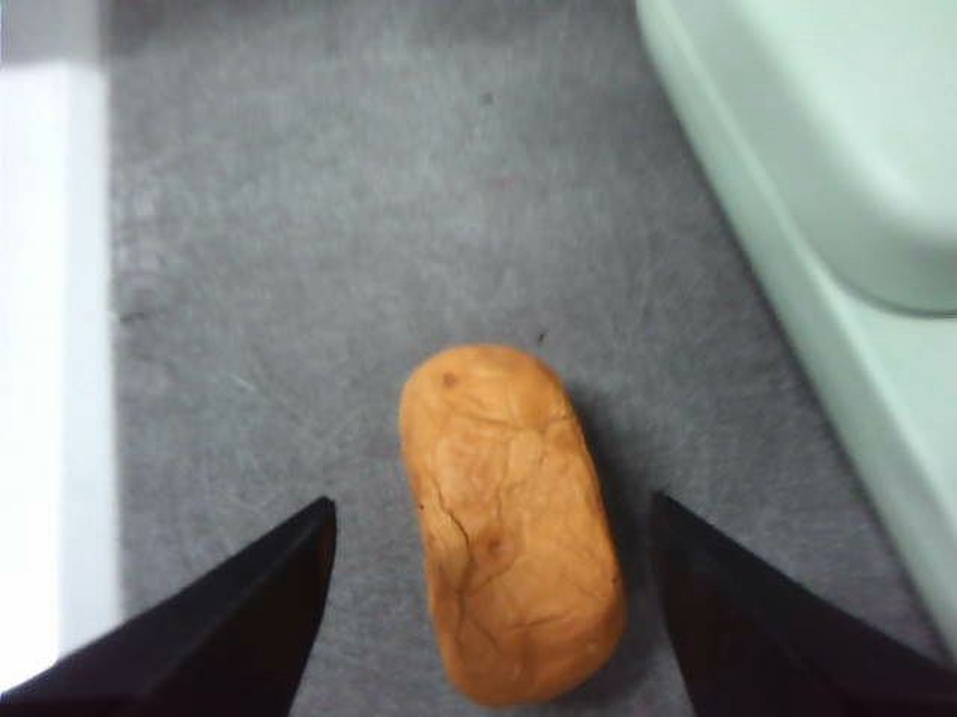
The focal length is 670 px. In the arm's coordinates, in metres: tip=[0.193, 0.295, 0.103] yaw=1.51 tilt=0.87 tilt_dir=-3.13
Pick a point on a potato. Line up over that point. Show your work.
Potato: pixel (527, 598)
Spot straight below the gripper: (505, 556)
Error right in the image ≈ 0.005 m
Error up in the image ≈ -0.009 m
Image right, in the arm's axes = (cos(yaw), sin(yaw)) = (cos(1.51), sin(1.51)) = (0.061, 0.998)
Image up, in the arm's axes = (-sin(yaw), cos(yaw)) = (-0.998, 0.061)
Move = error right × image right + error up × image up = 0.005 × (0.061, 0.998) + (-0.009) × (-0.998, 0.061) = (0.009, 0.004) m
New position = tip + move = (0.193, 0.295) + (0.009, 0.004) = (0.202, 0.299) m
Distance to move = √(0.009² + 0.004²) = 0.010 m
Lined up already (within 0.02 m)? 0.010 < 0.02, so yes
